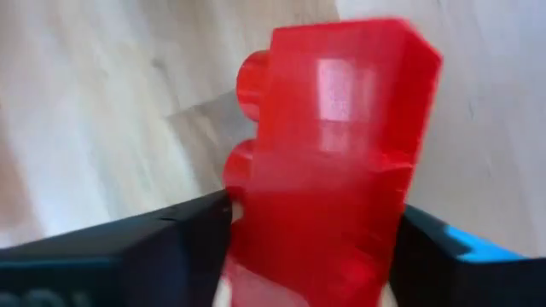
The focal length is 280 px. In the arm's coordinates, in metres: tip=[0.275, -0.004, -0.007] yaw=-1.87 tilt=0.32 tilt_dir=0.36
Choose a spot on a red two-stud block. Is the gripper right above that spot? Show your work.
Red two-stud block: pixel (336, 89)
Where the gripper would land: (301, 203)
Error right in the image: about 0.013 m
Error up in the image: about 0.040 m
Image right, in the arm's axes = (cos(yaw), sin(yaw)) = (cos(-1.87), sin(-1.87)) = (-0.295, -0.956)
Image up, in the arm's axes = (-sin(yaw), cos(yaw)) = (0.956, -0.295)
Move = error right * image right + error up * image up = 0.013 * (-0.295, -0.956) + 0.040 * (0.956, -0.295) = (0.034, -0.024) m
Target = tip + move = (0.275, -0.004) + (0.034, -0.024) = (0.309, -0.028) m
Length of the move = sqrt(0.034^2 + (-0.024)^2) = 0.042 m
Lined up (within 0.02 m)? 0.042 >= 0.02, so no
